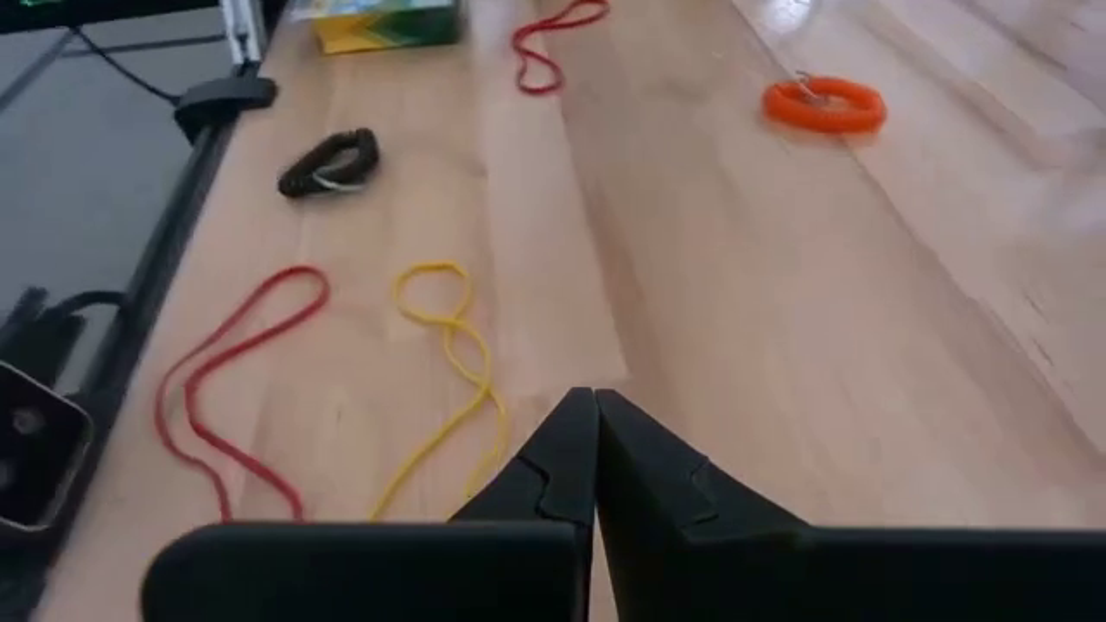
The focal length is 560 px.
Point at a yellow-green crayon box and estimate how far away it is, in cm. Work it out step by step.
Location: (358, 25)
Opposite edges: (313, 26), (460, 26)
Apparent size = 460 - 313 = 147 px
Real size ≈ 9.9 cm
Distance from the camera = focal length * real size / apparent size = 560 * 9.9 / 147 = 37.7 cm
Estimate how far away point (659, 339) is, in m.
0.216
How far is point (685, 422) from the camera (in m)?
0.194
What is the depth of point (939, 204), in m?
0.252
